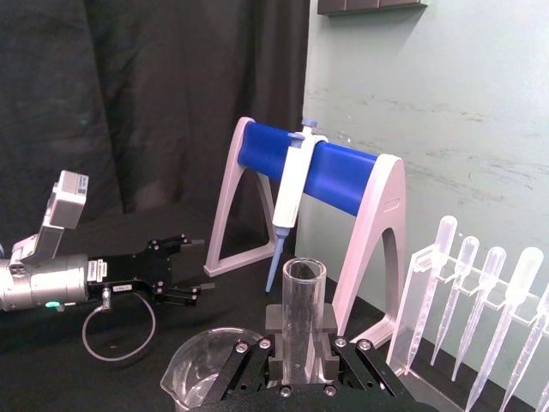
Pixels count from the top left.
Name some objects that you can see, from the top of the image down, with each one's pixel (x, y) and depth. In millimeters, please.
white blue micropipette: [299, 154], 410 mm
blue white pipette stand: [370, 188], 355 mm
plastic transfer pipette: [443, 244], 331 mm
plastic transfer pipette: [469, 247], 309 mm
plastic transfer pipette: [530, 260], 272 mm
plastic transfer pipette: [495, 260], 292 mm
clear pipette rack: [419, 276], 346 mm
glass beaker: [194, 368], 318 mm

